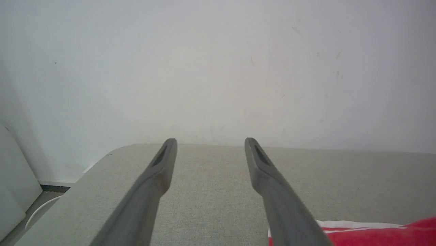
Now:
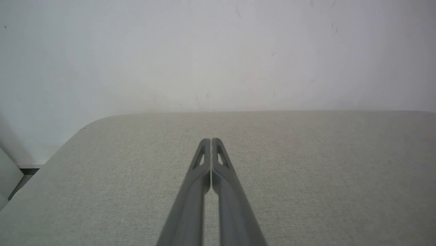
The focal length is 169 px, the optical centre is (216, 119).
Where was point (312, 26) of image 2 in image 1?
[319, 72]
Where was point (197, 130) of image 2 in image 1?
[212, 164]
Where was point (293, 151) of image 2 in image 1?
[301, 191]
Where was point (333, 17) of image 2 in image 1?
[339, 64]
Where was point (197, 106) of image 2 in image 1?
[210, 138]
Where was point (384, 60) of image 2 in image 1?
[392, 103]
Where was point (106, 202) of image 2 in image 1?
hidden
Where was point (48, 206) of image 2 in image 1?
[79, 226]
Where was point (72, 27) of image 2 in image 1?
[111, 66]
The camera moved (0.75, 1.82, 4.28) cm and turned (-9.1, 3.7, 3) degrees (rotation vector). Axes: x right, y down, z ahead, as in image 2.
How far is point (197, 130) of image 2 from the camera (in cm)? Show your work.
Same point in image 1: (212, 164)
Lens distortion: small
Corrected for the turn = (212, 164) rotated by (9.1, -3.7, -3) degrees = (203, 137)
Disparity in y = 137 − 130 = 7 px, too small to triangulate
Estimated depth ≈ 34.8 cm
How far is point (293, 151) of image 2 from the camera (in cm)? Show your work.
Same point in image 1: (301, 191)
Lens distortion: small
Corrected for the turn = (301, 191) rotated by (9.1, -3.7, -3) degrees = (287, 156)
Disparity in x = 287 − 293 = -6 px, too small to triangulate
Estimated depth ≈ 28.3 cm
